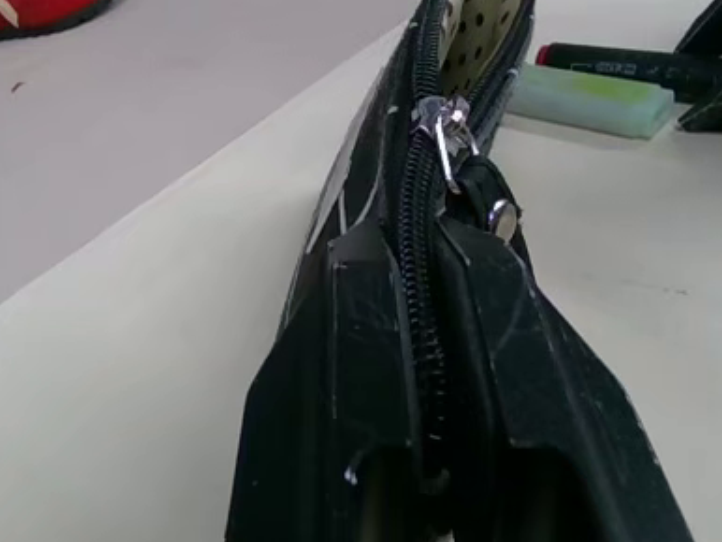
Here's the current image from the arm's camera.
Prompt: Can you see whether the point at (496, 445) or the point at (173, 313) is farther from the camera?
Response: the point at (173, 313)

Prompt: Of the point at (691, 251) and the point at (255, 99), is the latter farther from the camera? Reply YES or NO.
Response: YES

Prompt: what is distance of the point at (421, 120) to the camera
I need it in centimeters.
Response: 11.2cm

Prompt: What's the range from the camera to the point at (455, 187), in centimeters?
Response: 10.5cm

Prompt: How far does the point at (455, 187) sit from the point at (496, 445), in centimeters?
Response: 4.9cm

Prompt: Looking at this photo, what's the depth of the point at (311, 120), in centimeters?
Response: 35.4cm

